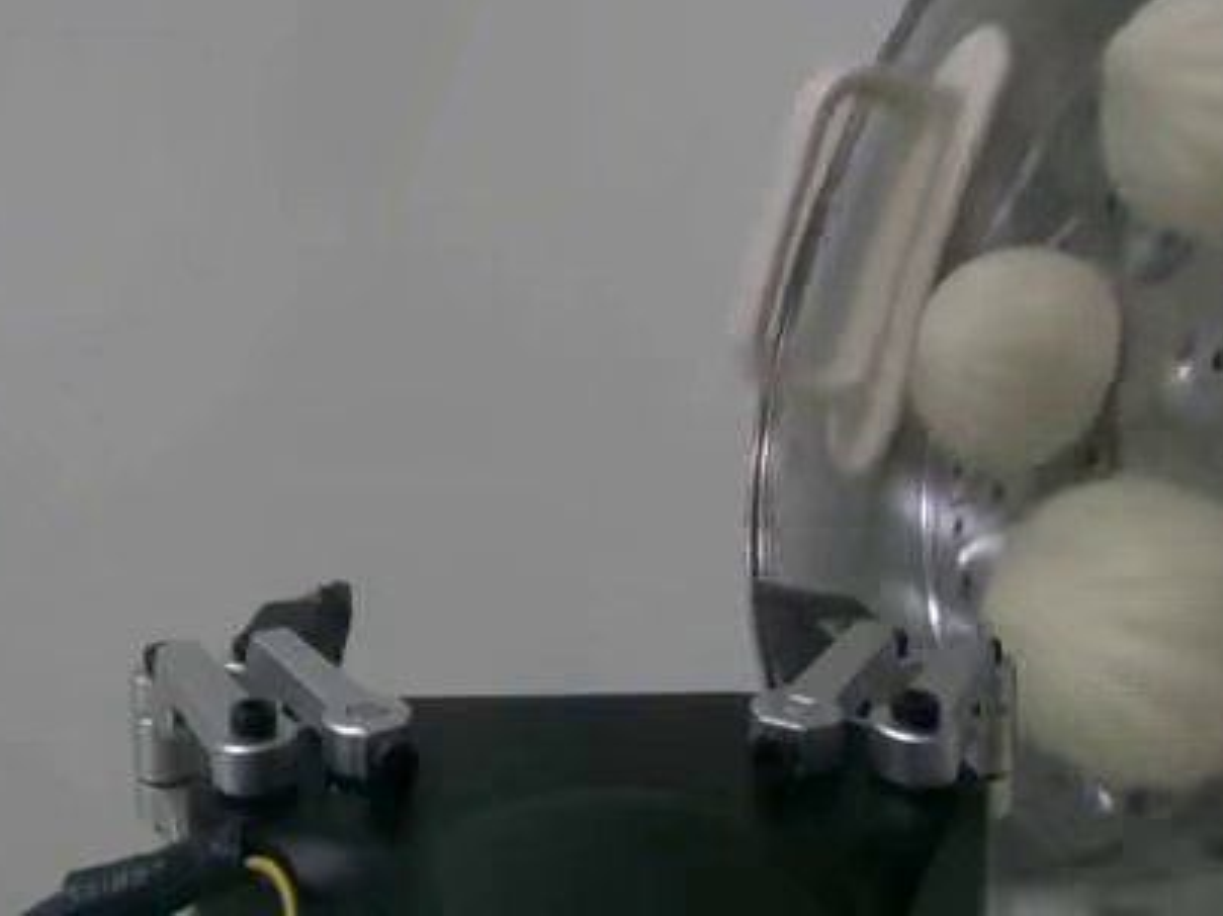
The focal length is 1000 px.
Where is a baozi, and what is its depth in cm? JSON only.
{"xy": [1139, 626], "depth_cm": 22.9}
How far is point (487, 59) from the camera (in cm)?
58.6
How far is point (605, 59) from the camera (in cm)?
59.1
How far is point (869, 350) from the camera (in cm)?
37.2
